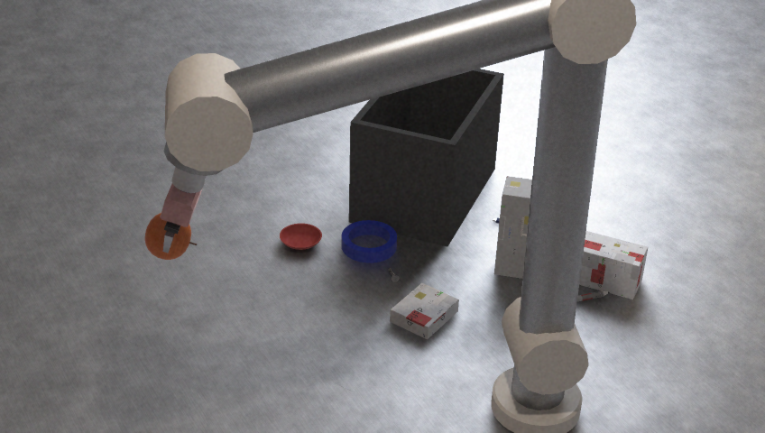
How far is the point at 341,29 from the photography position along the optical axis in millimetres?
3016

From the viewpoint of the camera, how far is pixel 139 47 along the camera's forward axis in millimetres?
2902

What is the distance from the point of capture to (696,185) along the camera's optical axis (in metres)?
2.46

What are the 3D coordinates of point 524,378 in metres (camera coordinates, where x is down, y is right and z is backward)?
(0.238, 0.209, -1.780)

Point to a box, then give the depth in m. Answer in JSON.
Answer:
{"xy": [424, 310], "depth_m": 2.051}

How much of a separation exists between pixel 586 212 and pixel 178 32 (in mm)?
1590

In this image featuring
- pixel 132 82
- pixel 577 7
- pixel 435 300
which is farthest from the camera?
pixel 132 82

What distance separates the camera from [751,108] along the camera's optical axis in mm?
2734

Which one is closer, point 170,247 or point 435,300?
point 170,247

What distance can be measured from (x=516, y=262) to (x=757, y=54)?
115.5 centimetres

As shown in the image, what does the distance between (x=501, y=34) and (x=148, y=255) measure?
97.2cm

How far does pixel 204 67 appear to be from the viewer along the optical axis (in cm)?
149.9

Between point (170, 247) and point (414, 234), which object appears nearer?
point (170, 247)

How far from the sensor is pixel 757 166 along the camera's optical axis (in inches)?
99.47

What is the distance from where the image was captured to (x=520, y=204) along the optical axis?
2.09 m

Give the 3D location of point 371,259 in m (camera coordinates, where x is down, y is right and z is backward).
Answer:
(0.078, -0.021, -2.202)

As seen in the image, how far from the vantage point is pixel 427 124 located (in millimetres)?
2476

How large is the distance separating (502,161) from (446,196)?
35.2 cm
